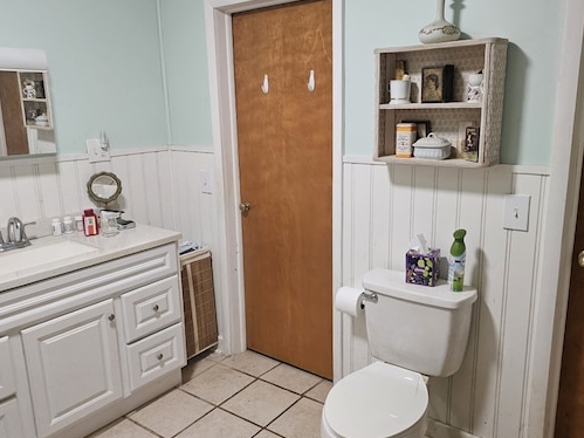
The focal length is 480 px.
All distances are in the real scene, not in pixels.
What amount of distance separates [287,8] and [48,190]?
146cm

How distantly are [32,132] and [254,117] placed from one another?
1.06 metres

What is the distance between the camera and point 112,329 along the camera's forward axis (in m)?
2.18

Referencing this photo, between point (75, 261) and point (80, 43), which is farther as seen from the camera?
point (80, 43)

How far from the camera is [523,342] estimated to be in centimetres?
180

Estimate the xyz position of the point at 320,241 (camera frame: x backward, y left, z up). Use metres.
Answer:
(-2.44, -0.14, -0.12)

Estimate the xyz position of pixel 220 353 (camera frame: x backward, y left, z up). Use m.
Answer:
(-2.93, 0.43, -0.81)

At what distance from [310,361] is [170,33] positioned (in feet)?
6.51

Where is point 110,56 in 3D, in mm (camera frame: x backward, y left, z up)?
(-2579, 957, 856)

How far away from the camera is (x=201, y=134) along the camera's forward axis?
2.72 m

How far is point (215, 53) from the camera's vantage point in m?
2.52

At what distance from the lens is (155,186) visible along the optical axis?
288cm

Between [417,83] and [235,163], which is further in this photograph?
[235,163]

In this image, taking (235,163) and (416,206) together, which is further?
(235,163)

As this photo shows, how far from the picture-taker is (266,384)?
8.47ft

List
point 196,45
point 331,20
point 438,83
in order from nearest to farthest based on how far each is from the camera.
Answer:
1. point 438,83
2. point 331,20
3. point 196,45

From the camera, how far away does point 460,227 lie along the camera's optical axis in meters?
1.86

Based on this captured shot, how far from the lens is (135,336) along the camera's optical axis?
7.51 feet

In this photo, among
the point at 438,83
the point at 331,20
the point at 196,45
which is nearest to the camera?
the point at 438,83

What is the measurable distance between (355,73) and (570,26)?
0.82 metres

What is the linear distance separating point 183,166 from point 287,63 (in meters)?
0.92

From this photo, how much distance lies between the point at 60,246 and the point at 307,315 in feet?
4.17

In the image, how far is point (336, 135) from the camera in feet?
7.05
